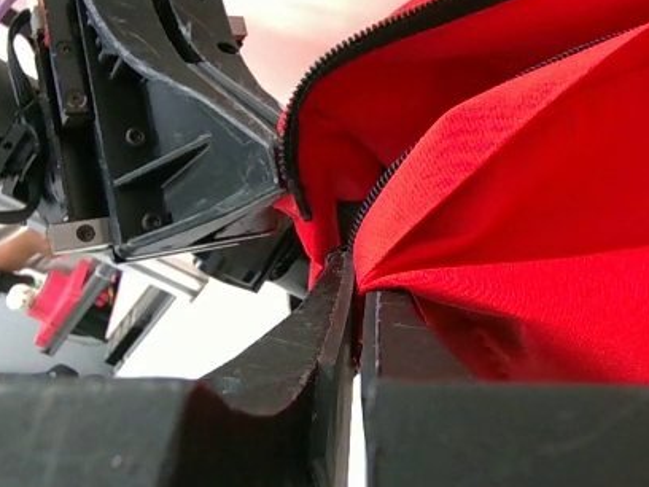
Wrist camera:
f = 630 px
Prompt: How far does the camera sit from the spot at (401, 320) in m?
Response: 0.10

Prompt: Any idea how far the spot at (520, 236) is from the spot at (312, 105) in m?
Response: 0.06

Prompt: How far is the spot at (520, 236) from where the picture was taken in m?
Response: 0.13

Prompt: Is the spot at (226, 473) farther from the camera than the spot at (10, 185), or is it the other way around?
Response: spot at (10, 185)

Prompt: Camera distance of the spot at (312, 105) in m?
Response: 0.15

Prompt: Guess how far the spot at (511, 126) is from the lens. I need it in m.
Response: 0.13

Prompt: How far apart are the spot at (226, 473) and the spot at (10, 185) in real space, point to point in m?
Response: 0.27

